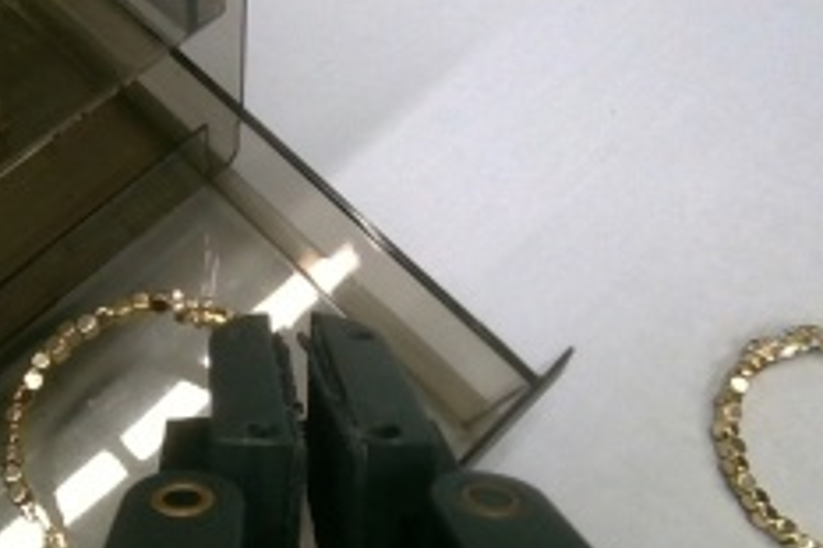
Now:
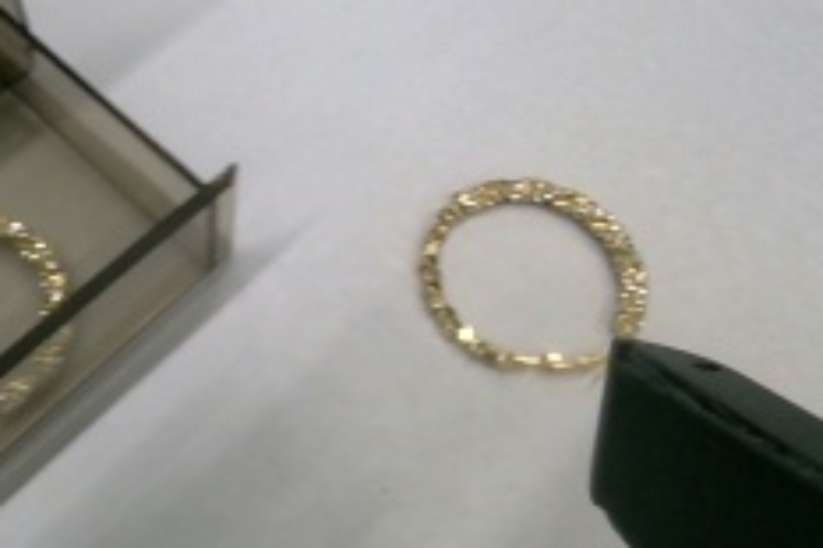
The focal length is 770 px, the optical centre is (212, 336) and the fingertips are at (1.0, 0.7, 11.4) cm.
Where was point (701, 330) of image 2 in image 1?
out of view
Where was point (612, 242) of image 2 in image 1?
out of view
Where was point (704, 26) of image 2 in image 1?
out of view
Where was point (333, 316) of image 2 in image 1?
[618, 494]
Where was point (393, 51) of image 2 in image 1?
[652, 150]
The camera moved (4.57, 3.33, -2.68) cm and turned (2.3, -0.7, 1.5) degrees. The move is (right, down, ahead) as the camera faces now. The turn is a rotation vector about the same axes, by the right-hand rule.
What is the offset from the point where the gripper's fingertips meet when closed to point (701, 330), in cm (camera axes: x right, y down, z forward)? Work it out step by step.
Match in image 1: out of view, so can't triangulate
Estimated depth ≈ 14.8 cm
Right of the camera = (x − centre x) × depth / focal length = (701 − 212) × 14.8 / 770 = 9.4 cm
Down from the camera = (y − centre y) × depth / focal length = (330 − 336) × 14.8 / 770 = -0.1 cm
From the fingertips = (right, down, depth) − fingertips = (9.4, -0.1, 14.8) − (1.0, 0.7, 11.4) = (8.4, -0.8, 3.4) cm
Between the fingers? no
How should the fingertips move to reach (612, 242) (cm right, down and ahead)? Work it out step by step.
Match in image 1: out of view, so can't triangulate
Estimated depth ≈ 15.5 cm
Right of the camera = (x − centre x) × depth / focal length = (612 − 212) × 15.5 / 770 = 8.1 cm
Down from the camera = (y − centre y) × depth / focal length = (242 − 336) × 15.5 / 770 = -1.9 cm
From the fingertips = (right, down, depth) − fingertips = (8.1, -1.9, 15.5) − (1.0, 0.7, 11.4) = (7.1, -2.6, 4.1) cm
Between the fingers? no
